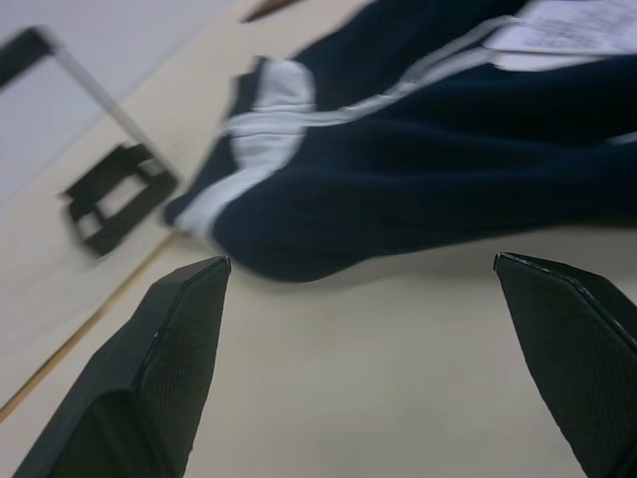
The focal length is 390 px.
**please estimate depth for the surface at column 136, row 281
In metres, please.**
0.295 m

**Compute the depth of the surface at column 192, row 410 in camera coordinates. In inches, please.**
2.9 in

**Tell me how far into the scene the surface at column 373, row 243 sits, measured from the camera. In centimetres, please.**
18.8 cm

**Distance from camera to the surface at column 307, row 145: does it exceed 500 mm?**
No

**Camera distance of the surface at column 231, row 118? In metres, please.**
0.311 m

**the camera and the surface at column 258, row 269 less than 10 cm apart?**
No

